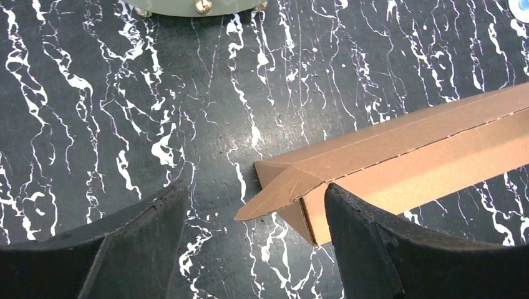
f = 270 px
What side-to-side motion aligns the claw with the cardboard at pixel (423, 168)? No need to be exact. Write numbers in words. Right by thirteen centimetres.
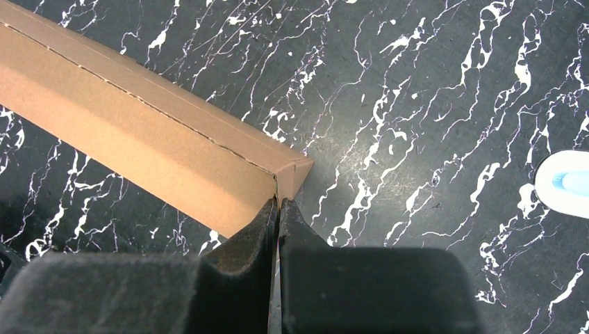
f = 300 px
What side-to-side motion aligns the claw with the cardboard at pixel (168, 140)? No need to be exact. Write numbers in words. Left by seven centimetres.
